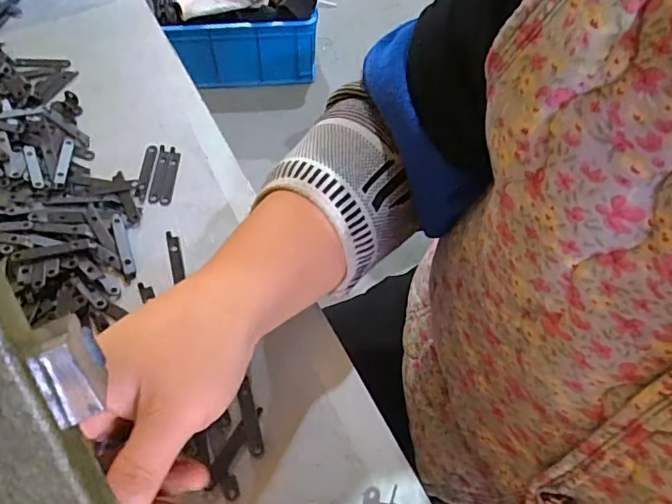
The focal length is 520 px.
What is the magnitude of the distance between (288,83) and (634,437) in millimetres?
1503

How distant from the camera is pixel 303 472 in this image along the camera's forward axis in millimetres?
298

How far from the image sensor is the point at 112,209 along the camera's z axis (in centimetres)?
38.7

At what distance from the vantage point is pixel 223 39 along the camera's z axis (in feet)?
4.79

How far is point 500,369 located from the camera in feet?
0.94

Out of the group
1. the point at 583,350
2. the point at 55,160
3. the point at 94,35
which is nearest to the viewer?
the point at 583,350

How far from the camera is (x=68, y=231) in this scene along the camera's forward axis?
1.206ft

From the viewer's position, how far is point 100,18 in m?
0.51

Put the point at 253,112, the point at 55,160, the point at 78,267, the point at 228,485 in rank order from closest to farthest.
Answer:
the point at 228,485 → the point at 78,267 → the point at 55,160 → the point at 253,112

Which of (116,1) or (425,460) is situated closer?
(425,460)

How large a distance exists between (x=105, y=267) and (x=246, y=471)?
6.67 inches

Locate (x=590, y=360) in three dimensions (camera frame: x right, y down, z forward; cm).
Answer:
(11.1, 4.7, 22.7)

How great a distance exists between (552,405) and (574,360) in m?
0.03

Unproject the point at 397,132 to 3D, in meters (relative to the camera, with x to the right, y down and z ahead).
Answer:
(0.037, -0.073, 0.322)

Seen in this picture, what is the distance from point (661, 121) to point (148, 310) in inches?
8.51

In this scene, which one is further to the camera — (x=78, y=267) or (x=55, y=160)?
(x=55, y=160)

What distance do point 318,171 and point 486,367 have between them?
5.78 inches

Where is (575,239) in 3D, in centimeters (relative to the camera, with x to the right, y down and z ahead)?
(9.6, -0.5, 21.3)

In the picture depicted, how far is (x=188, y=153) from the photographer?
420 mm

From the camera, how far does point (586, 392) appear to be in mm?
238

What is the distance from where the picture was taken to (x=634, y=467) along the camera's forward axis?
0.23 meters

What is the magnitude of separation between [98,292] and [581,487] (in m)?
0.31

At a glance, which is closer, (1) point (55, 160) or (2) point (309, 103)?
(1) point (55, 160)
